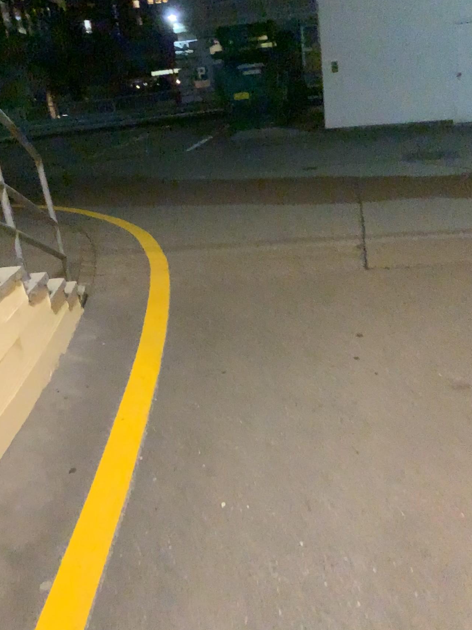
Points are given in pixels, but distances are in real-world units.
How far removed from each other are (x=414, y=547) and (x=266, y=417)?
3.00 feet

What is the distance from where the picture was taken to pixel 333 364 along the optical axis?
2.98m

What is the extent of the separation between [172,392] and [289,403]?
60 centimetres

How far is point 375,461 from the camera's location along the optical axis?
2241mm

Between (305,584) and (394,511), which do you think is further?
(394,511)

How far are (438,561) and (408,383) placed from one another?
3.45 ft

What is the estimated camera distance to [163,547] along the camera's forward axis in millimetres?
1958

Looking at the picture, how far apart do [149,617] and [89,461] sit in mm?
849

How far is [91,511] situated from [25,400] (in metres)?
0.82

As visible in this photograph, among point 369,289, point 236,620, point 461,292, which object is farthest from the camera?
point 369,289

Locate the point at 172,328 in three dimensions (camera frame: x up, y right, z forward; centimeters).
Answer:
(-8, -39, 364)

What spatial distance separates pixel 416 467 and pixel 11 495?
1538 millimetres

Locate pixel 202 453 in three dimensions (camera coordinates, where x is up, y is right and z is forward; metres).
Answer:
(-0.56, -0.13, 2.41)

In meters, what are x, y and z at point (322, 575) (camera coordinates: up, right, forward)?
(-0.78, 0.26, 1.78)

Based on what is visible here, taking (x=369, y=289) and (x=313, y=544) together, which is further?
(x=369, y=289)

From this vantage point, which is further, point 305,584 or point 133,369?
point 133,369

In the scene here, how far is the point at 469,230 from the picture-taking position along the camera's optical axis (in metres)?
4.81

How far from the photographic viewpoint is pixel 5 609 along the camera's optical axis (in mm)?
1791

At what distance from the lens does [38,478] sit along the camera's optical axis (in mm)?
2373

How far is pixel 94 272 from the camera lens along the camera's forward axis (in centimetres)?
490

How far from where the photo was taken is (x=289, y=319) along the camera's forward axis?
3.55m

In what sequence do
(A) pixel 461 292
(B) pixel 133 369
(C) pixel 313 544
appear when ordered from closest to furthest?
(C) pixel 313 544, (B) pixel 133 369, (A) pixel 461 292

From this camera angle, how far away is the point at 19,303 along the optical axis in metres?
2.82
